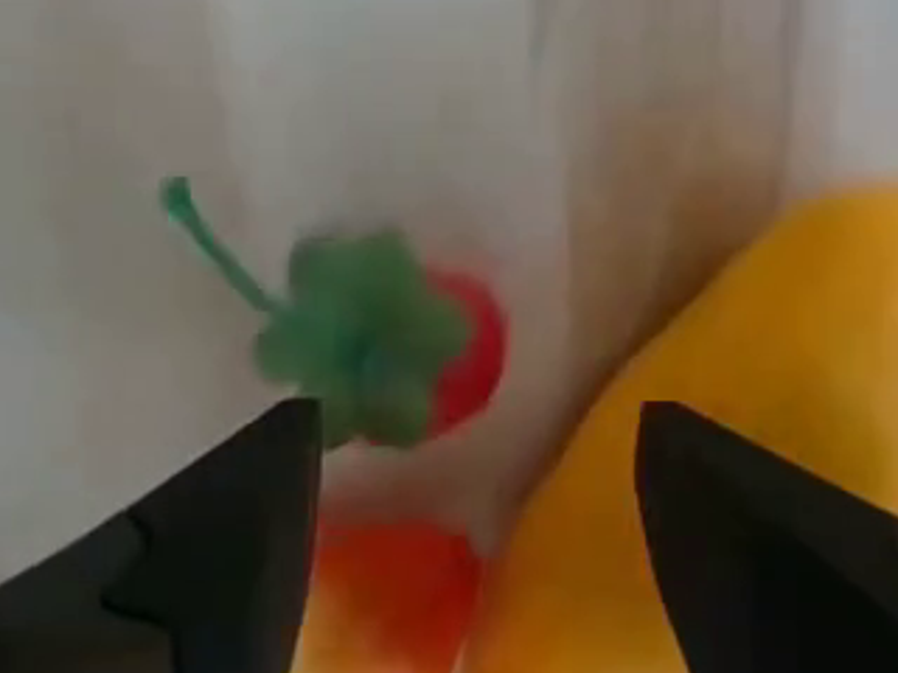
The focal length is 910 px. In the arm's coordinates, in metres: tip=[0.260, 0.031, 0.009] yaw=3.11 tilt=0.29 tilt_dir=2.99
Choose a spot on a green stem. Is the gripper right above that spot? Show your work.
Green stem: at (405, 346)
Where the gripper would land: (459, 403)
Error right in the picture ≈ -0.006 m
Error up in the picture ≈ 0.008 m
Picture right, in the arm's axes = (cos(yaw), sin(yaw)) = (cos(3.11), sin(3.11)) = (-1.000, 0.032)
Picture up, in the arm's axes = (-sin(yaw), cos(yaw)) = (-0.032, -1.000)
Move = error right × picture right + error up × picture up = -0.006 × (-1.000, 0.032) + 0.008 × (-0.032, -1.000) = (0.006, -0.008) m
New position = tip + move = (0.260, 0.031) + (0.006, -0.008) = (0.266, 0.023) m
Distance to move = √(0.006² + (-0.008)²) = 0.010 m
Lined up (within 0.02 m)? 0.010 < 0.02, so yes
